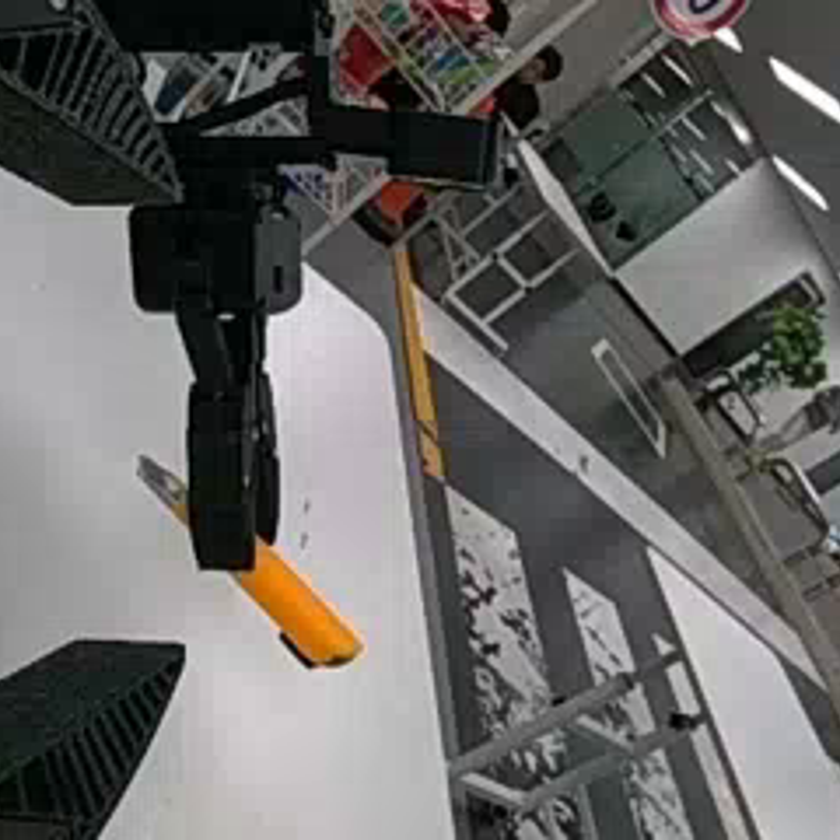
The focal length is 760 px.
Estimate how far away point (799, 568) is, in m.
7.06
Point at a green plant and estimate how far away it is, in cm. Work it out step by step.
Location: (789, 365)
Endpoints: (782, 306), (782, 386)
Size in pixels = 386 - 306 = 80 px
True size ≈ 80.8 cm
Depth = focal length * true size / size in pixels = 760 * 80.8 / 80 = 767.6 cm
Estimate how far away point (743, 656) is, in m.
1.47
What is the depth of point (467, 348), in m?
3.71
